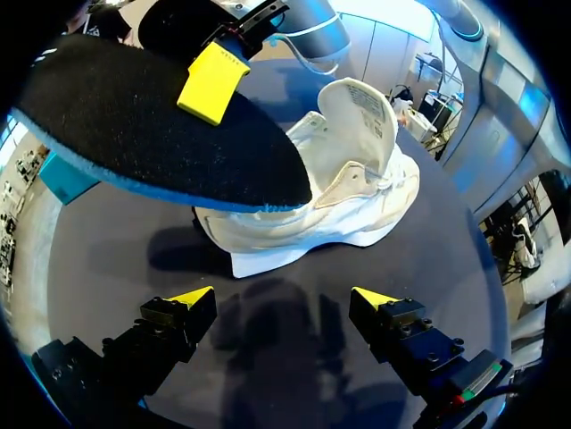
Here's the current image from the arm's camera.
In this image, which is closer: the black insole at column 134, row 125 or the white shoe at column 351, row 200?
the black insole
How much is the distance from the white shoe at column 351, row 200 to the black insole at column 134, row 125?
approx. 141 mm
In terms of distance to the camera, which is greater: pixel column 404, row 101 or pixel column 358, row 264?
pixel column 404, row 101
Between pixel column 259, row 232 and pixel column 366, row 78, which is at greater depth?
pixel column 366, row 78
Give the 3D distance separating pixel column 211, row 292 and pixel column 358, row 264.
approx. 167 mm
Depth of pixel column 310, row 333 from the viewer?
approx. 166 mm
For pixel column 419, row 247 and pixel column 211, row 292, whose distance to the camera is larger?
pixel column 419, row 247
